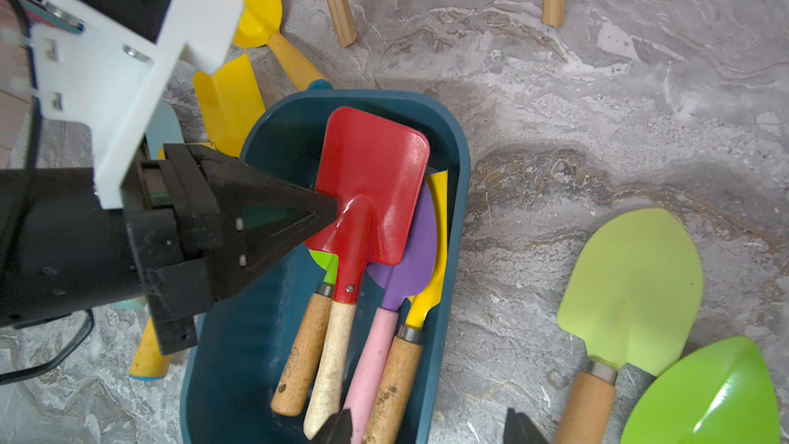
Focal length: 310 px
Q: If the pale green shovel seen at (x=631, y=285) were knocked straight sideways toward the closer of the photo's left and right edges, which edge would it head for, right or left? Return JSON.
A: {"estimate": "right"}
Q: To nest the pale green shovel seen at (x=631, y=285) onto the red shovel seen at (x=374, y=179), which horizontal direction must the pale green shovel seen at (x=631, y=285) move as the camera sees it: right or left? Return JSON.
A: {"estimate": "left"}
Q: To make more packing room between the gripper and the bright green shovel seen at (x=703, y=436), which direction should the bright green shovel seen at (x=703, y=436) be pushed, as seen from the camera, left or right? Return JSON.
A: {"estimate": "right"}
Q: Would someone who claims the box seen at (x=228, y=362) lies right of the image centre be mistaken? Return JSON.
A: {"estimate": "yes"}
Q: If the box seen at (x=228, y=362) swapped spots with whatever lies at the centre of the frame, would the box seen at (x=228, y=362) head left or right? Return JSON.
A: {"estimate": "right"}
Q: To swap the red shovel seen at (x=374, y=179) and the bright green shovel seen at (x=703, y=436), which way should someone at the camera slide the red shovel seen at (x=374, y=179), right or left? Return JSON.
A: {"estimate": "right"}
